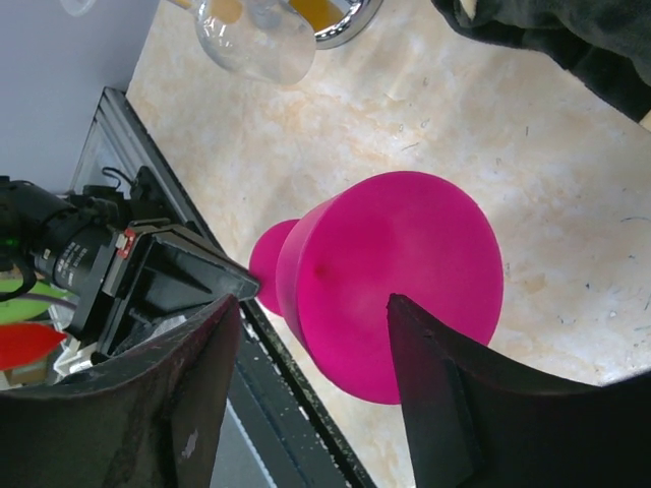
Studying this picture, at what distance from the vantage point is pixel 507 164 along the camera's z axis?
1.103ft

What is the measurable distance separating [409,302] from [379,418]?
1.129 ft

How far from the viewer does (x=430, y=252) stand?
151 mm

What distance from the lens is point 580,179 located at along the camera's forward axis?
30.5 cm

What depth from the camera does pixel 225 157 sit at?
1.832 feet

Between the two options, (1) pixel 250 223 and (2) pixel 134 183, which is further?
(2) pixel 134 183

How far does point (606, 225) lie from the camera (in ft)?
0.973

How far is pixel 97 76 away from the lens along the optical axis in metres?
0.732

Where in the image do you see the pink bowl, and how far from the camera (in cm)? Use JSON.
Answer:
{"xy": [392, 290], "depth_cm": 15.1}

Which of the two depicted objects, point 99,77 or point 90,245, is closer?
point 90,245

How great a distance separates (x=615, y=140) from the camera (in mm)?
290

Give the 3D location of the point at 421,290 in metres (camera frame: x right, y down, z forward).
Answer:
(0.037, 0.016, 0.152)

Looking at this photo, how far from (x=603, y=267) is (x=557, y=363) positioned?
85 mm

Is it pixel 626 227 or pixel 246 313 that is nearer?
pixel 626 227

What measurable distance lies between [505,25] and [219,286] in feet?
0.986

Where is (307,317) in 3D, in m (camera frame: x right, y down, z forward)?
(-0.006, 0.024, 0.134)

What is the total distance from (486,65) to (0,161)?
85.3 centimetres

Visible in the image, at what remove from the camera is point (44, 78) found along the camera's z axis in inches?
26.84
